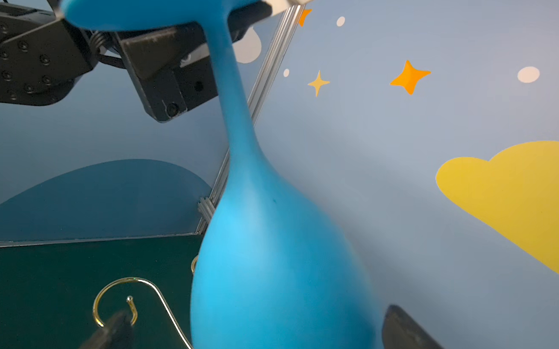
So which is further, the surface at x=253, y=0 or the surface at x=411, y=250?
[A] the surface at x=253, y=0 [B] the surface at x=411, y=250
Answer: B
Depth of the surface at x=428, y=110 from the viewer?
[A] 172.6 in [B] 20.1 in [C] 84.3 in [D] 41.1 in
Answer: B
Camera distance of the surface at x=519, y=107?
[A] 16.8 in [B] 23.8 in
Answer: A
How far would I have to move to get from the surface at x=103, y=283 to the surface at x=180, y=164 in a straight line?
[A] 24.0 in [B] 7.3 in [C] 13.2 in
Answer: C
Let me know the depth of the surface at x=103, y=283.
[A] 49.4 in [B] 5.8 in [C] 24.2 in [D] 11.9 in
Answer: C
